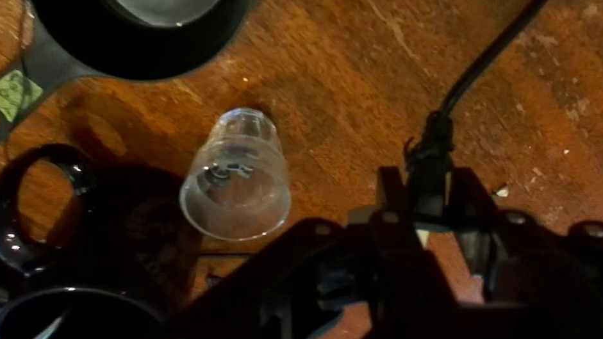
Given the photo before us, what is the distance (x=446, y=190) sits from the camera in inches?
6.61

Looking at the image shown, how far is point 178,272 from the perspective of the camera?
0.249m

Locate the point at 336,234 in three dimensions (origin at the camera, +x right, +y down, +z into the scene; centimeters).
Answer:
(0.9, 1.7, 11.9)

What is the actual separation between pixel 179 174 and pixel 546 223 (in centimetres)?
26.0

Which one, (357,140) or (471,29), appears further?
(357,140)

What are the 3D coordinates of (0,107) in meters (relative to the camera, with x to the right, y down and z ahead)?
(-0.137, -0.028, 0.225)

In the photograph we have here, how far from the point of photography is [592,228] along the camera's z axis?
116 mm

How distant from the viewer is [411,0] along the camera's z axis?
23.7 centimetres

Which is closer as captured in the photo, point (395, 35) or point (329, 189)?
point (395, 35)

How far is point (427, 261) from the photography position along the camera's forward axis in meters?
0.100

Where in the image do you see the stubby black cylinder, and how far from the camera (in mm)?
(193, 56), 219 mm

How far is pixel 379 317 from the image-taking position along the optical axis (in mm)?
101

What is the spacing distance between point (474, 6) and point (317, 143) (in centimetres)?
11.7

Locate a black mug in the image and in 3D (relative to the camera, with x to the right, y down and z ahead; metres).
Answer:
(33, 268), at (-0.119, 0.044, 0.221)

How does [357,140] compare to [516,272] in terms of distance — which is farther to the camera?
[357,140]

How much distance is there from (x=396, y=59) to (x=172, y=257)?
15.9 cm

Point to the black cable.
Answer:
[529,10]

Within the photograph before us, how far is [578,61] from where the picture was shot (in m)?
0.259

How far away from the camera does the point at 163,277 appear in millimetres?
237

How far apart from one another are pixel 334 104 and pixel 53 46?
0.461ft

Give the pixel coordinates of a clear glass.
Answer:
(237, 187)
